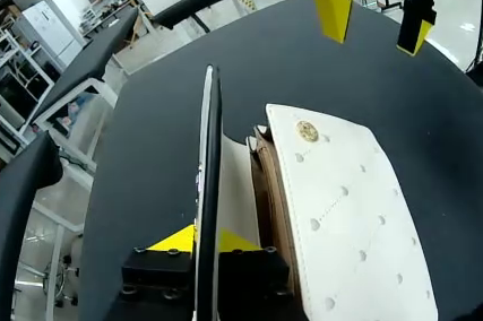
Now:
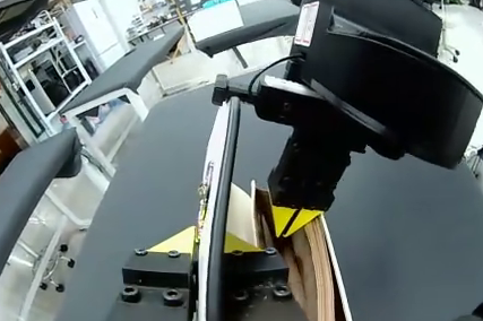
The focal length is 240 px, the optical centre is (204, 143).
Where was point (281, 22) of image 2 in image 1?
out of view
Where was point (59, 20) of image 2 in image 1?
[11, 32]
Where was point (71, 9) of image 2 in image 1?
[21, 17]
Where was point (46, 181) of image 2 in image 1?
[31, 193]
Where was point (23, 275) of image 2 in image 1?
[36, 298]
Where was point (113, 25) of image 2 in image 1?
[66, 23]
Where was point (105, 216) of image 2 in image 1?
[98, 215]
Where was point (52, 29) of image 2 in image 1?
[6, 42]
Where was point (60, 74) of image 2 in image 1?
[23, 84]
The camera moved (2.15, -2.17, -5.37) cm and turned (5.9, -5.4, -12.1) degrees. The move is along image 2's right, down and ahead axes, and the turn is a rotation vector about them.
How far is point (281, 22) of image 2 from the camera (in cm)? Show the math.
Match in image 1: out of view, so can't triangulate
Depth ≈ 123.0 cm
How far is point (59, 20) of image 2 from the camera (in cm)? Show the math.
Match in image 1: (11, 32)
Lens distortion: too large to triangulate
Depth ≈ 363.1 cm
